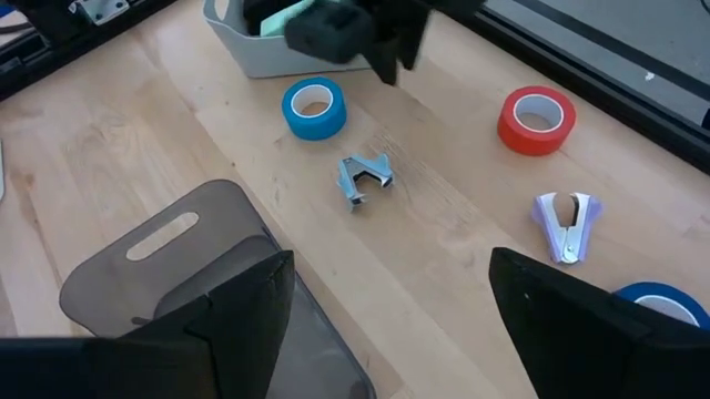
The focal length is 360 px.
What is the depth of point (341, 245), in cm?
31.2
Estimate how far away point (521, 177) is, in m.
0.317
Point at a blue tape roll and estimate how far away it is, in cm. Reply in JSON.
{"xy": [316, 89], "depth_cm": 36.5}
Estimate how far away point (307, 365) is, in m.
0.272
